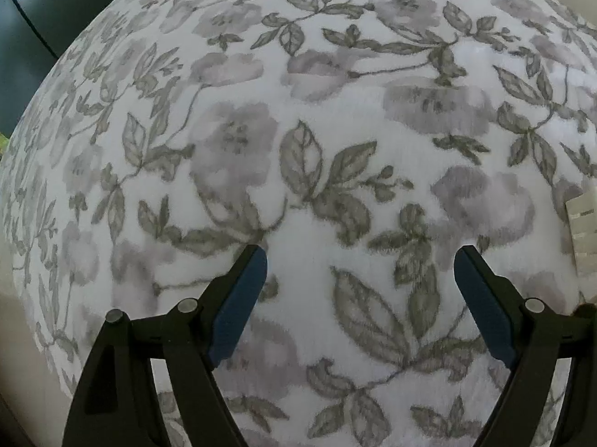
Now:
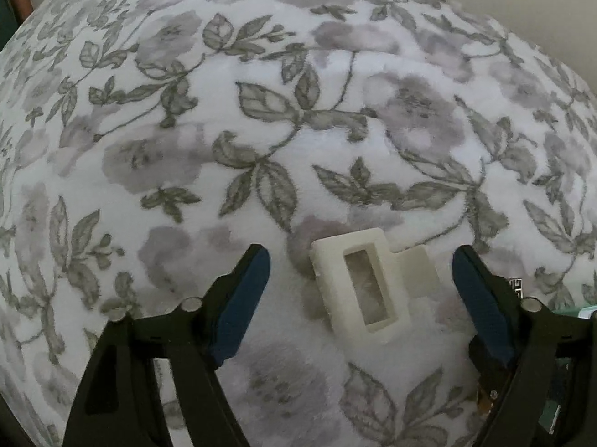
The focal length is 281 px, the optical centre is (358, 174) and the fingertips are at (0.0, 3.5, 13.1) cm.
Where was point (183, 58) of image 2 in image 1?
[435, 31]
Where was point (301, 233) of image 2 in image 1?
[558, 188]
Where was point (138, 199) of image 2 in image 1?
[428, 139]
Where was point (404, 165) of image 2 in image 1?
out of view
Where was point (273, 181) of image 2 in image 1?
[542, 147]
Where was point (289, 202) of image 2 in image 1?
[552, 164]
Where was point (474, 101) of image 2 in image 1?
out of view
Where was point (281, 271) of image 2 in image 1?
[549, 214]
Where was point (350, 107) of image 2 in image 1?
[572, 106]
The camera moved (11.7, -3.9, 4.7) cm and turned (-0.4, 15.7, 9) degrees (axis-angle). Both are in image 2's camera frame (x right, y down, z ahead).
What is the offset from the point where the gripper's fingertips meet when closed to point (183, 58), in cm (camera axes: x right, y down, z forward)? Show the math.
In image 1: (435, 31)
Lens distortion: too large to triangulate
Depth ≈ 16.5 cm
Right of the camera ≈ -12.9 cm
Down from the camera ≈ -8.6 cm
Offset = (right, down, depth) - fingertips = (-12.9, -8.6, 16.5) - (0.0, 3.5, 13.1) = (-12.9, -12.1, 3.4) cm
Is that point where the fingertips would close? no
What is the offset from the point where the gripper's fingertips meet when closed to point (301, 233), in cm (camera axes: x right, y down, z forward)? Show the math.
In image 1: (558, 188)
Lens distortion: too large to triangulate
Depth ≈ 13.7 cm
Right of the camera = (x - centre x) × depth / focal length = (301 - 358) × 13.7 / 281 = -2.8 cm
Down from the camera = (y - centre y) × depth / focal length = (233 - 174) × 13.7 / 281 = 2.9 cm
Offset = (right, down, depth) - fingertips = (-2.8, 2.9, 13.7) - (0.0, 3.5, 13.1) = (-2.8, -0.6, 0.6) cm
Is that point where the fingertips would close? maybe
